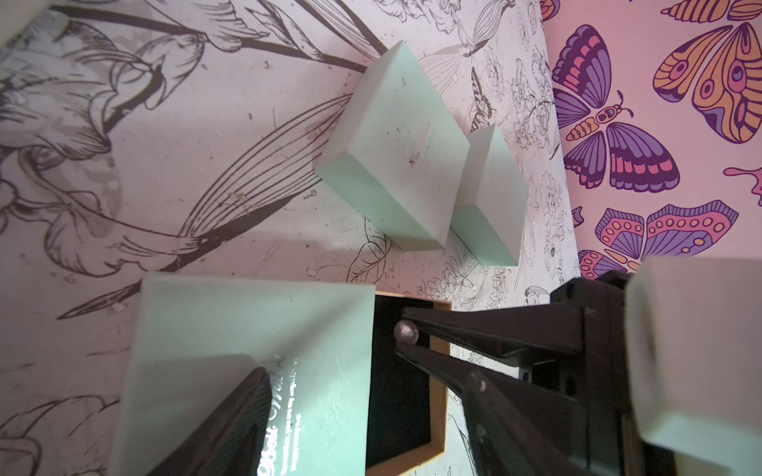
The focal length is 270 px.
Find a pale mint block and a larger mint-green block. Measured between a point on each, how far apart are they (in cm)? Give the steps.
Pale mint block: pixel (493, 192), depth ≈ 23.1 cm
Larger mint-green block: pixel (393, 157), depth ≈ 15.0 cm
Offset across the image ≈ 9.5 cm
Depth offset = 23.1 − 15.0 = 8.1 cm
Total distance = √(offset across the image² + depth offset²) = √(9.5² + 8.1²) = 12.5 cm
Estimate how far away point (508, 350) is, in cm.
14.5
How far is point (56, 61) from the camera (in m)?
0.09
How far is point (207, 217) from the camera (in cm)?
11.9
